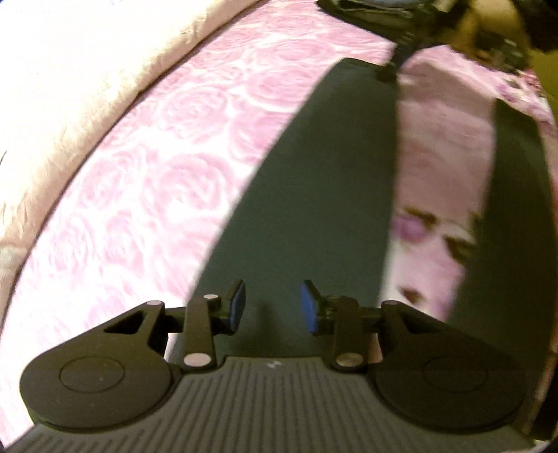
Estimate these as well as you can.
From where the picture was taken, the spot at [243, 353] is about 0.192 m away.
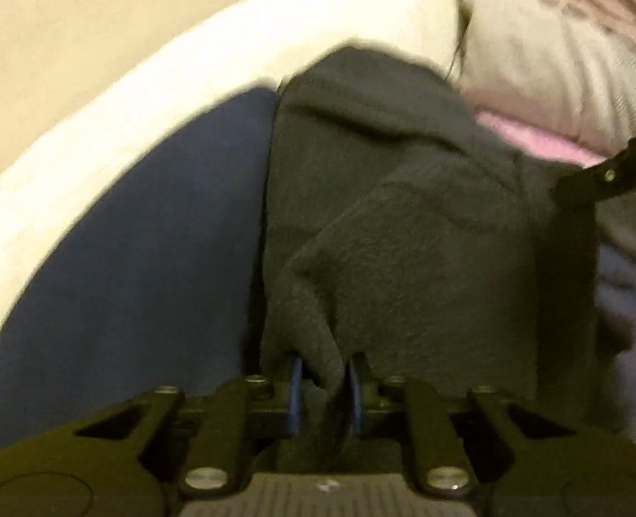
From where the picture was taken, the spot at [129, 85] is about 0.251 m away.
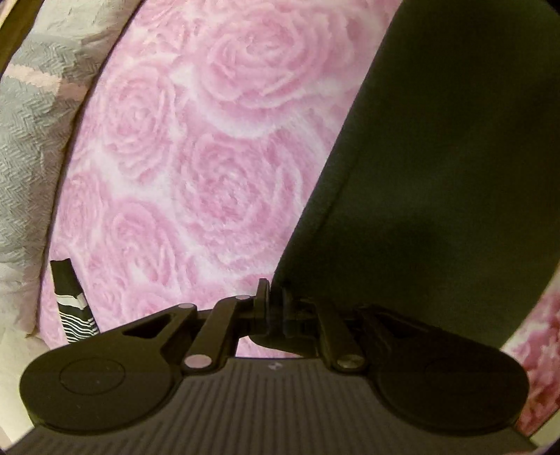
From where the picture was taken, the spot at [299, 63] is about 0.170 m away.
